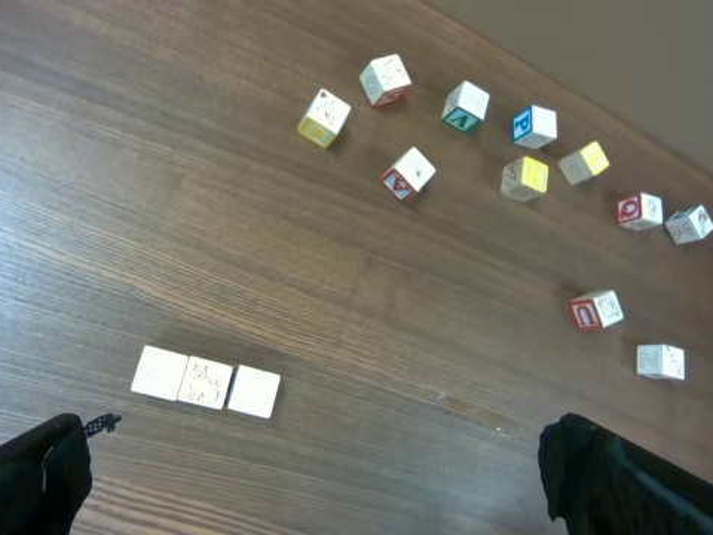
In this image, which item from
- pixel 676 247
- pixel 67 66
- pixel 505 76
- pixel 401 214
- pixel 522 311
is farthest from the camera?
pixel 676 247

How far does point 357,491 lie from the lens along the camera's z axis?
37.3cm

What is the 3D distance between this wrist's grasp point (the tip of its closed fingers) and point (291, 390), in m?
0.282

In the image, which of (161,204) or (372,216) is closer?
(161,204)

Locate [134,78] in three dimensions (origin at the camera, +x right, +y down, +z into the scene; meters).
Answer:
(-0.174, -0.148, 0.365)

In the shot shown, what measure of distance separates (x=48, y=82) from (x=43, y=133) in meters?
0.040

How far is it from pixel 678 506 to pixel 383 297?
0.348 meters

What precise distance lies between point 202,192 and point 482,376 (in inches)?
11.31

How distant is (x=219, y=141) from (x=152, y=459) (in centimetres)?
24.3

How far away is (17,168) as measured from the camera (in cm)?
32.0

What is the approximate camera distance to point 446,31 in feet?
1.646

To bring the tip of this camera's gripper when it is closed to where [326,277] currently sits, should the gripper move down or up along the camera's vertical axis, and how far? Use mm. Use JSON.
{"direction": "up", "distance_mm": 26}

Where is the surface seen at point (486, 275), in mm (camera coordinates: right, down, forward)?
(121, 8, 461)

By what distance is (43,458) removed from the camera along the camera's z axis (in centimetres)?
7.7

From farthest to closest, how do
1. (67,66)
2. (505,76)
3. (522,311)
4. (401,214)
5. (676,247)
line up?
1. (676,247)
2. (505,76)
3. (522,311)
4. (401,214)
5. (67,66)

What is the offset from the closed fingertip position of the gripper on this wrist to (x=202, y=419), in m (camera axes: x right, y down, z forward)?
(-0.103, 0.075, 0.243)

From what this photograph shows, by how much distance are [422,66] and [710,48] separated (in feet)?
0.893

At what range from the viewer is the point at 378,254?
42.0 centimetres

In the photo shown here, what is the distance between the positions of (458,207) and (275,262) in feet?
0.615

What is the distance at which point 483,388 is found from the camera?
43.6cm

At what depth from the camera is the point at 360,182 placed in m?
0.426

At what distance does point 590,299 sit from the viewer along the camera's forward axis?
47.4 cm

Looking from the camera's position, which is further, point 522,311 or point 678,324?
point 678,324

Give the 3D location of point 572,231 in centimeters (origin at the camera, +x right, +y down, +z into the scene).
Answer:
(22.4, -3.8, 51.6)

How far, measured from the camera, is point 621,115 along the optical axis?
58.1 centimetres

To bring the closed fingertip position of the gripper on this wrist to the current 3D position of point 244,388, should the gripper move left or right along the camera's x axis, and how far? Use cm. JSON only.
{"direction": "left", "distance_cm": 7.0}

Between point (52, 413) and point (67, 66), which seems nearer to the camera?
point (52, 413)
